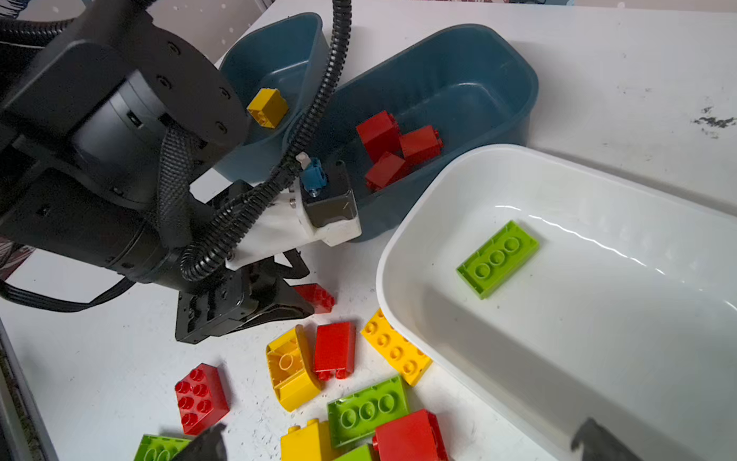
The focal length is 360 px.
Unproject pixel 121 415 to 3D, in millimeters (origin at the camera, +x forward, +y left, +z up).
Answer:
(388, 247, -176)

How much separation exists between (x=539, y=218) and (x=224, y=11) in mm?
771

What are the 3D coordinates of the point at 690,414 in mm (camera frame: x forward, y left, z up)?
(198, -199, -106)

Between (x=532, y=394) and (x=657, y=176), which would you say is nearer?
(x=532, y=394)

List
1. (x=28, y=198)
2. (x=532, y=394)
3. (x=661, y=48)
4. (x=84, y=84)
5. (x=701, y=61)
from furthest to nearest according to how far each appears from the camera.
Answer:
(x=661, y=48), (x=701, y=61), (x=532, y=394), (x=28, y=198), (x=84, y=84)

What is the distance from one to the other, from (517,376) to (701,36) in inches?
14.51

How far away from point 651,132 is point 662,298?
152 mm

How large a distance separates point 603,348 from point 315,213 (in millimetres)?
218

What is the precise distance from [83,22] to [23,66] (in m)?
0.040

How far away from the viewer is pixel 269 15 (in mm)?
749

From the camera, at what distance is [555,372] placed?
24.0 cm

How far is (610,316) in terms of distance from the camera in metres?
0.241

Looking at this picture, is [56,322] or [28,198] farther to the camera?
[56,322]

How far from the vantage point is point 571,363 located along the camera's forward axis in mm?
239

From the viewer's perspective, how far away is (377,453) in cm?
24.5

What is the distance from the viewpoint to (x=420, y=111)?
0.426m

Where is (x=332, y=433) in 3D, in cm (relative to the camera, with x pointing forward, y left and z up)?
(27.6, 2.6, -14.5)

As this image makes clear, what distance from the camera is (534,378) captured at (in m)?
0.244

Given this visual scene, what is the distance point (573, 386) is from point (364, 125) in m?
0.311

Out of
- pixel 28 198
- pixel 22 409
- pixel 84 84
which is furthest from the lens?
pixel 22 409

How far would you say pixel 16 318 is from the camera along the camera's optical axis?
1.809 ft

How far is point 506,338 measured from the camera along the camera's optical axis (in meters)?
0.265

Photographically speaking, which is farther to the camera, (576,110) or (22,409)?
(22,409)
